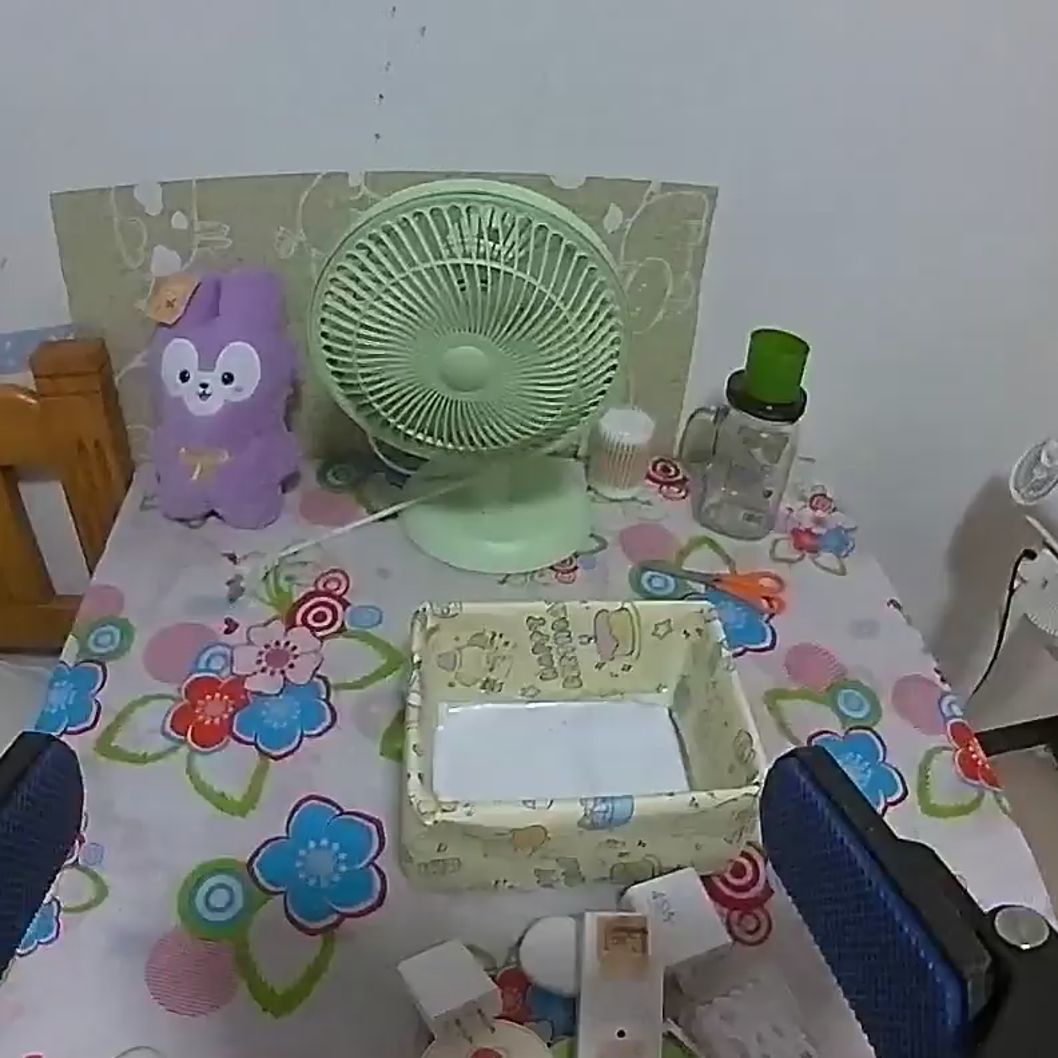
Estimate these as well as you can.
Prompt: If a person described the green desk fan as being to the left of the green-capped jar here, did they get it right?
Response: yes

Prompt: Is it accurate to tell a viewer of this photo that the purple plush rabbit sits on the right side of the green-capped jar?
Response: no

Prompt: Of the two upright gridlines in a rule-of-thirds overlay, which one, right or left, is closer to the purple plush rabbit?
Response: left

